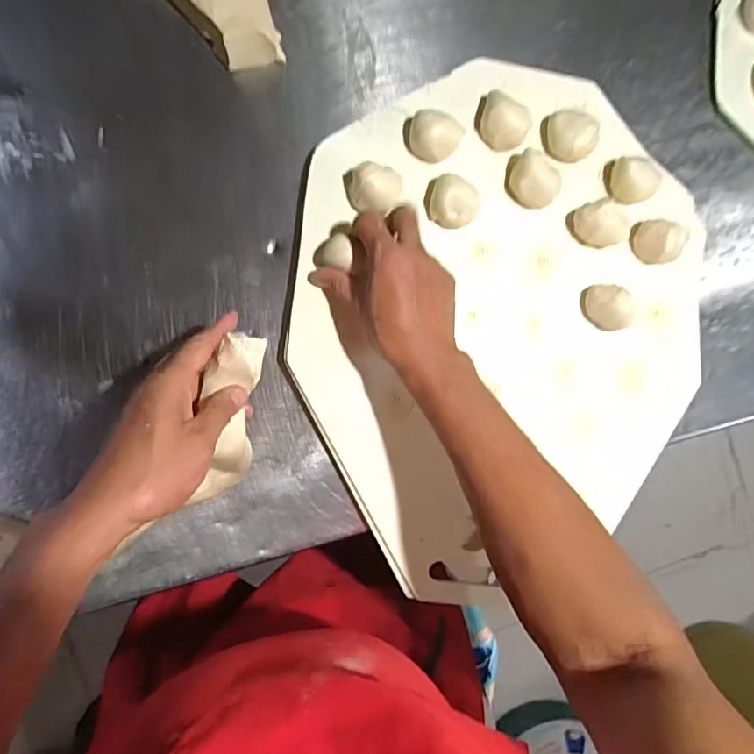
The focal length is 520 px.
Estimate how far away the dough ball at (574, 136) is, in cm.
50.0
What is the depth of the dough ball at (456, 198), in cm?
48.5
